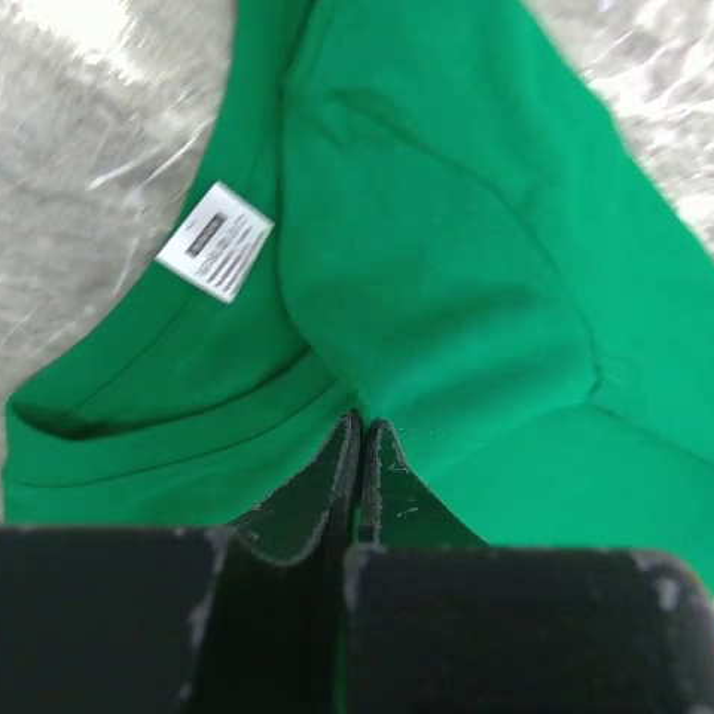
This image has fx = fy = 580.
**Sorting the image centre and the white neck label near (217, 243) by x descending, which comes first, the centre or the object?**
The centre

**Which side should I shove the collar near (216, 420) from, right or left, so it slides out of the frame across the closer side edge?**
Right

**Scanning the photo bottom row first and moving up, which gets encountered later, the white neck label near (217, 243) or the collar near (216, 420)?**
The white neck label

